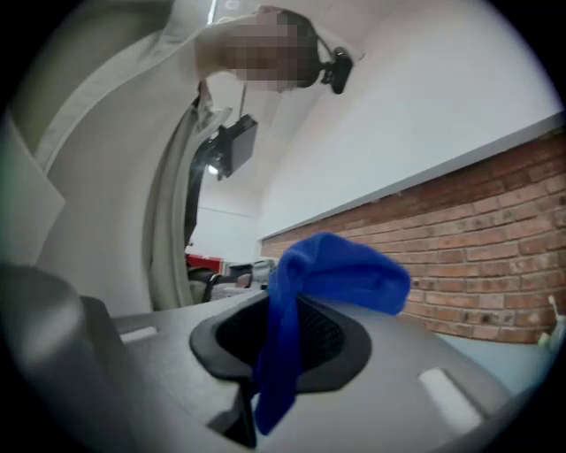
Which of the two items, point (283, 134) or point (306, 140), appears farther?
point (283, 134)

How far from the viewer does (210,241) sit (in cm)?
340.1

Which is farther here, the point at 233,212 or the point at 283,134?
the point at 233,212

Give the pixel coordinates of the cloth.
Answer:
(332, 270)

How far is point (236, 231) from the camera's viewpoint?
3.645 m

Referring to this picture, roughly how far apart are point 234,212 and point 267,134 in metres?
2.324

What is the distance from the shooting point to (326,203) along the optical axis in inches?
39.93

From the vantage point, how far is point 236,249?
11.611ft

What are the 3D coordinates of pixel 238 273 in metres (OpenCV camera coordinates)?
(-0.085, 0.090, 0.239)

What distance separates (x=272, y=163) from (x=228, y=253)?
257.5cm

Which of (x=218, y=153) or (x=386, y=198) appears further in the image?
(x=386, y=198)

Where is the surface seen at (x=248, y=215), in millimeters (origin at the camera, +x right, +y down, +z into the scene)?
(-1024, -322, 3815)

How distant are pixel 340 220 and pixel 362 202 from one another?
11.46 inches

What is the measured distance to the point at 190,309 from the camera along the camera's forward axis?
62 millimetres

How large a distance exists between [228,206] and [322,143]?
3.230 m

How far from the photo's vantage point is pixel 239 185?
3.892 m

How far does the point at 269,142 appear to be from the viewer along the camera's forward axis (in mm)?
2269

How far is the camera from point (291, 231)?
6.319 ft
